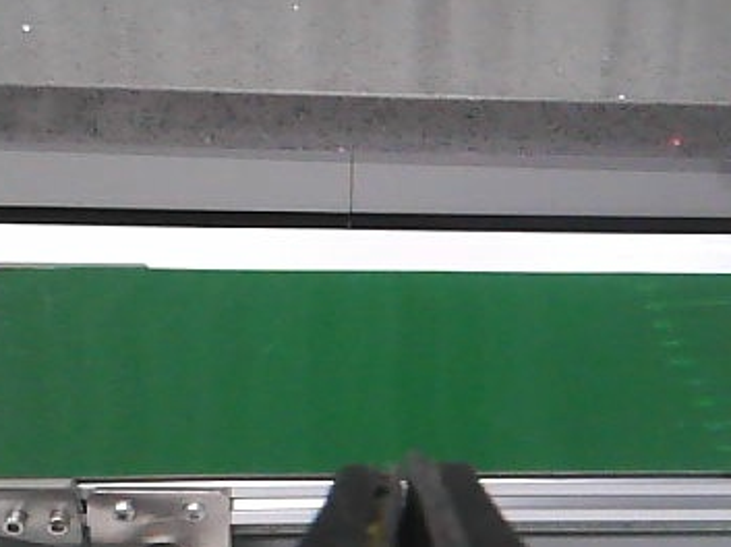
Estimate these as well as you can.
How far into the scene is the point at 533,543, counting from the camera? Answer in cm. Estimated at 43.3 cm.
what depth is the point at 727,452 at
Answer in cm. The depth is 37.7 cm.
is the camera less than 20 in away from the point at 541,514 Yes.
